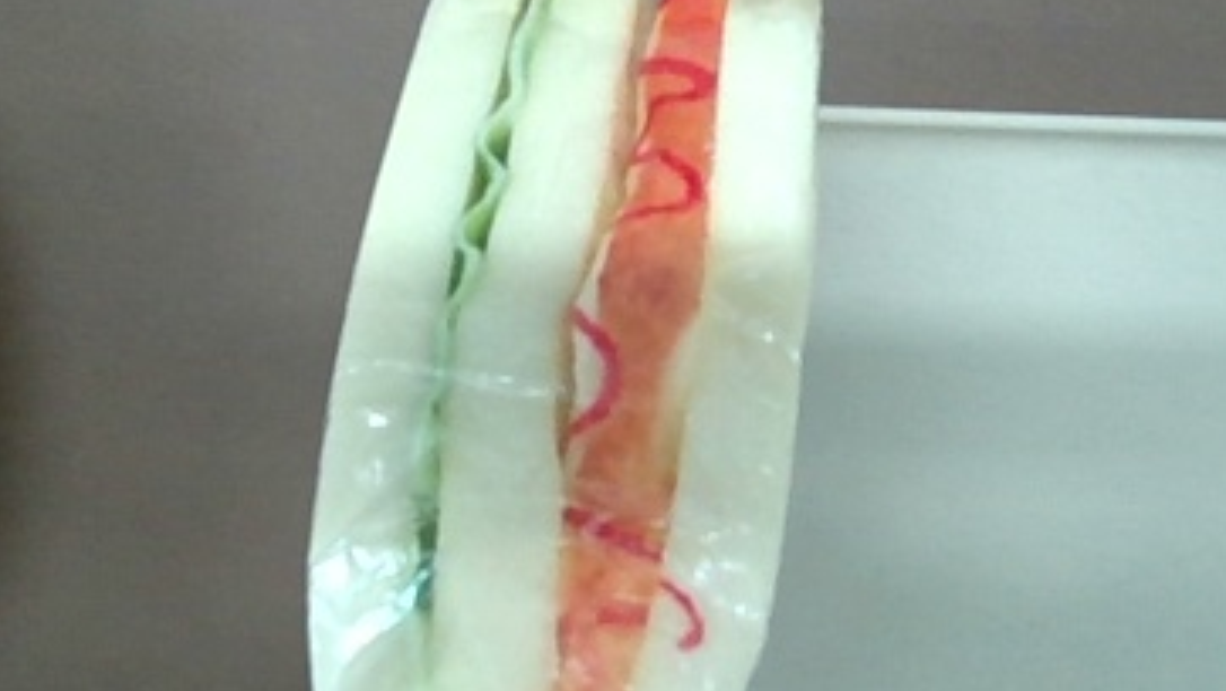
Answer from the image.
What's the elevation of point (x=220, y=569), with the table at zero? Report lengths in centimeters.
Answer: Its height is 0.0cm.
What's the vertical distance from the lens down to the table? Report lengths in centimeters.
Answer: The camera is at 29.8cm.
